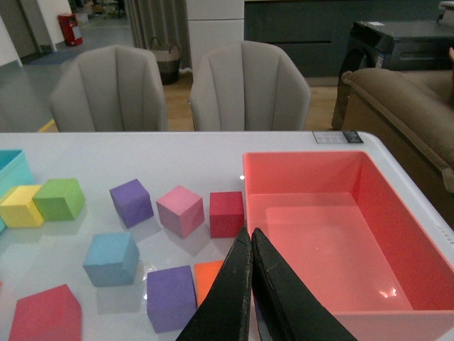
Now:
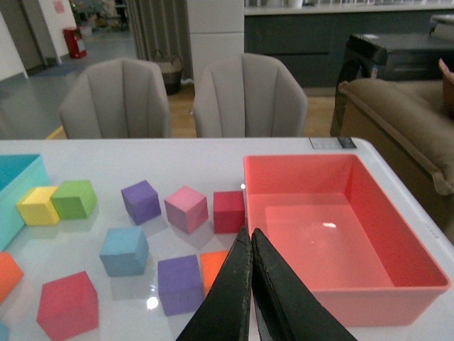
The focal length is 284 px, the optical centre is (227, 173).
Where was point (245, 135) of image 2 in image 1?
[245, 128]
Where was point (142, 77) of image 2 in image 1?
[136, 66]
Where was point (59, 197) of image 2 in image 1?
[42, 198]
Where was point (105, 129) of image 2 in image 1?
[98, 121]
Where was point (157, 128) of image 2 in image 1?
[152, 119]
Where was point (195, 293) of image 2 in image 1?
[188, 311]
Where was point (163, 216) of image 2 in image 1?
[155, 218]
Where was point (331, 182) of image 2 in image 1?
[337, 181]
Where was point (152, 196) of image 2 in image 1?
[143, 197]
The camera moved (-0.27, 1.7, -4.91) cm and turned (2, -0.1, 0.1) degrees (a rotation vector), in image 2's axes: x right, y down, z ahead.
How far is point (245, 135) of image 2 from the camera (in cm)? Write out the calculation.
In image 1: (245, 128)
Lens distortion: small
Corrected for the turn = (245, 128) rotated by (-2, 0.1, -0.1) degrees = (245, 138)
Disparity in y = 138 - 135 = 3 px, too small to triangulate
Depth ≈ 132.8 cm
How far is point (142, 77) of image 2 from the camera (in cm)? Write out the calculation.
In image 1: (136, 66)
Lens distortion: small
Corrected for the turn = (136, 66) rotated by (-2, 0.1, -0.1) degrees = (137, 77)
Disparity in x = 137 - 142 = -5 px, too small to triangulate
Depth ≈ 120.1 cm
